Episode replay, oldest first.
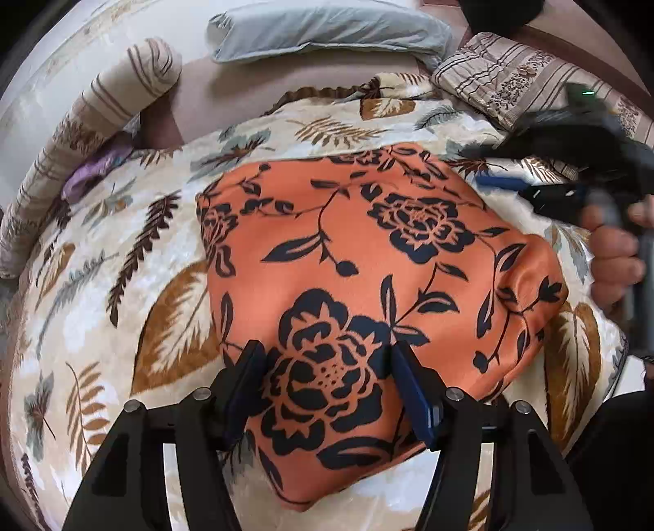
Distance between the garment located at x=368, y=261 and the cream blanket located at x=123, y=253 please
0.329 m
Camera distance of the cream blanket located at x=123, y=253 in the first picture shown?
0.263 m
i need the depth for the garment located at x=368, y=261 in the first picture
0.144 m
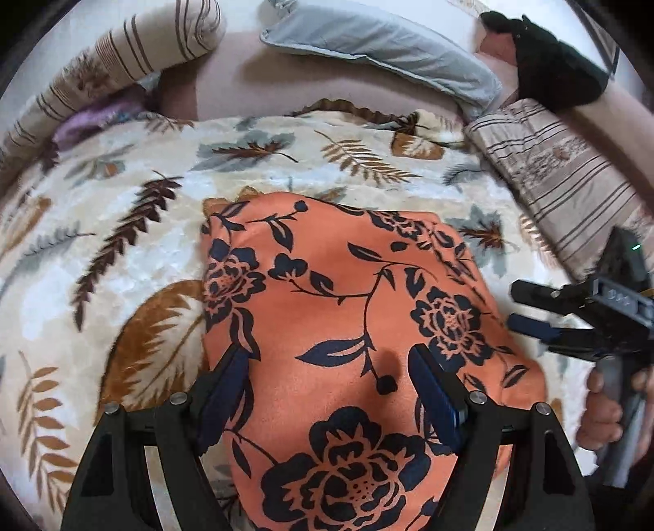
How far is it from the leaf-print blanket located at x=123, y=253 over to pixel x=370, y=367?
0.252 m
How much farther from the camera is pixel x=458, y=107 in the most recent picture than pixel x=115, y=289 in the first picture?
0.253 m
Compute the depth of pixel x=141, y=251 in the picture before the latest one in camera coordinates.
0.261 m
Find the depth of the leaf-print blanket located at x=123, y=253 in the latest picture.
0.194 m
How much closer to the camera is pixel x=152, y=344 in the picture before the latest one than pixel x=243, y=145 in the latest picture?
0.146 m
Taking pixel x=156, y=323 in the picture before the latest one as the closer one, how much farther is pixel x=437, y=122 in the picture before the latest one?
0.186 m
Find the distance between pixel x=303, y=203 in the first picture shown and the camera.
0.181 m
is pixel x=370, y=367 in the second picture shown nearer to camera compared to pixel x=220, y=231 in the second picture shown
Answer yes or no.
yes
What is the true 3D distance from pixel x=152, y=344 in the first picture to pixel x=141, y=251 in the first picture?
0.144 m
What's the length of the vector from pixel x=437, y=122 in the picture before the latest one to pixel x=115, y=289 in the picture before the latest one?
0.604 m
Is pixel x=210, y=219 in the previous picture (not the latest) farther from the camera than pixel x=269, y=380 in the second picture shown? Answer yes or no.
yes
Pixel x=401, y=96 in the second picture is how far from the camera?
0.428 m
